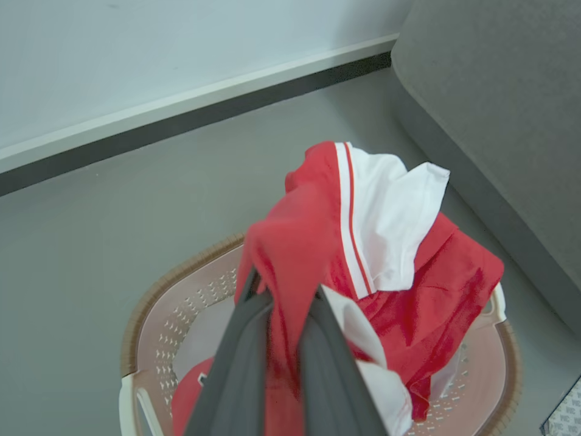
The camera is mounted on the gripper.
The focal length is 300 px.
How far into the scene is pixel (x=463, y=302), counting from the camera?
Around 27.3 cm.

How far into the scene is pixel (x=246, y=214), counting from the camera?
Around 44.2 cm.

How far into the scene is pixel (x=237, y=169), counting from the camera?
Around 47.5 cm.

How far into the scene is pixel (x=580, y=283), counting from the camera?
Around 34.7 cm.

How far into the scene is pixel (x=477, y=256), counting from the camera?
Around 26.4 cm.

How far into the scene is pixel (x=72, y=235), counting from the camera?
Around 38.5 cm.

